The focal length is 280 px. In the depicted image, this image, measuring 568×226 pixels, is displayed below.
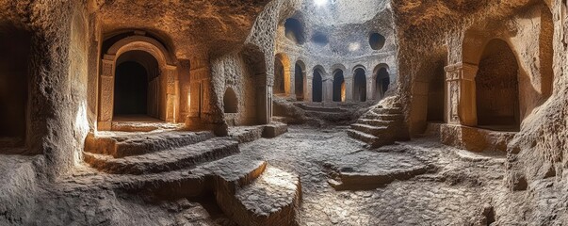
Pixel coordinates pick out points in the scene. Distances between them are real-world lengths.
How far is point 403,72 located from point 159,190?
8.18 m

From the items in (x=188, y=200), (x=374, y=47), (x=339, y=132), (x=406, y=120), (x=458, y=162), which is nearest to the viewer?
(x=188, y=200)

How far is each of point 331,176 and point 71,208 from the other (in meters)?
4.64

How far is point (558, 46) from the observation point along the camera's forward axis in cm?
431

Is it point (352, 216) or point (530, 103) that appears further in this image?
point (530, 103)

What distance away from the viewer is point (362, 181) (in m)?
5.84

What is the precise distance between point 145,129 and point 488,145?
29.0 ft

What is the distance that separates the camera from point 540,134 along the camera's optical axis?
14.3ft

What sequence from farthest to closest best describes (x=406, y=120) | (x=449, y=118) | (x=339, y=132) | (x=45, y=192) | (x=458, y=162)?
(x=339, y=132)
(x=406, y=120)
(x=449, y=118)
(x=458, y=162)
(x=45, y=192)

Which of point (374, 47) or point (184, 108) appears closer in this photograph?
point (184, 108)

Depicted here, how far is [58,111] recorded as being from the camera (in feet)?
14.4

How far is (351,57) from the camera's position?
21719mm

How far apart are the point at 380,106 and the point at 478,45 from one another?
3.77 m

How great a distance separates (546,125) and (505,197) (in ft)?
4.00

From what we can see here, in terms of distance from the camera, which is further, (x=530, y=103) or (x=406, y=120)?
(x=406, y=120)

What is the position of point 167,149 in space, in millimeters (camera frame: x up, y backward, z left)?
(-767, -5977, 2471)

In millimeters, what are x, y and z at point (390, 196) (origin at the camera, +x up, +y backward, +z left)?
(-1585, -5371, -2024)

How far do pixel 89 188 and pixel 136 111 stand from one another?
13.8 meters

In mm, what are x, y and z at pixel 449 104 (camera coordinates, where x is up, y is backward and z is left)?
(242, -7645, -4487)

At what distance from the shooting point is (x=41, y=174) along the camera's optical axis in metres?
3.91

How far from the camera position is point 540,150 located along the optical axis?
432 centimetres

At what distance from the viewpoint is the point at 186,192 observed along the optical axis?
15.0ft

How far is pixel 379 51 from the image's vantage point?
20516 mm
